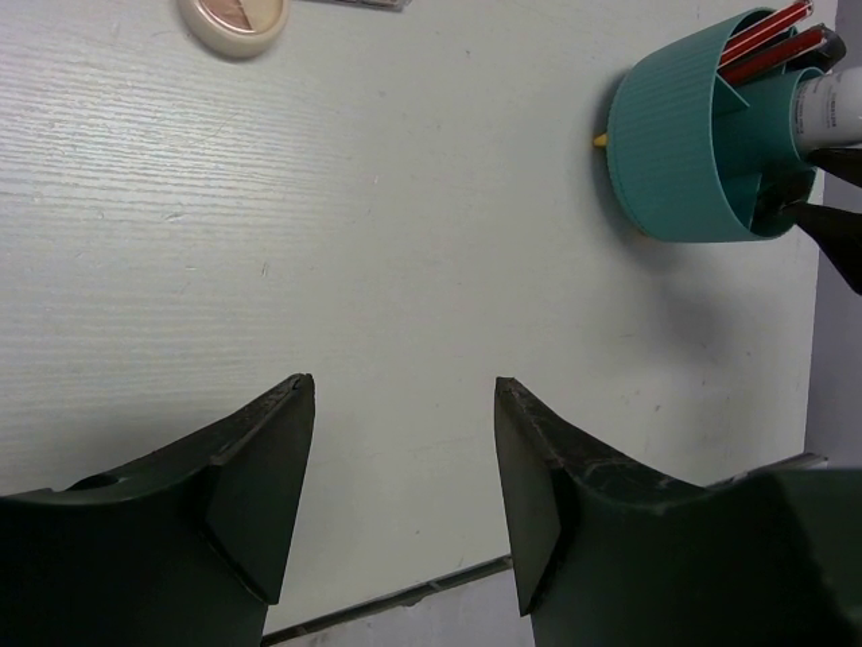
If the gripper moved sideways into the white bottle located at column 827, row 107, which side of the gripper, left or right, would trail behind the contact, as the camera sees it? Left.
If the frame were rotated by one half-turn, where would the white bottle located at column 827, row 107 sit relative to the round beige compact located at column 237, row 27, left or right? Left.
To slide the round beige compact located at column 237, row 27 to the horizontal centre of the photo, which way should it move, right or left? Right.
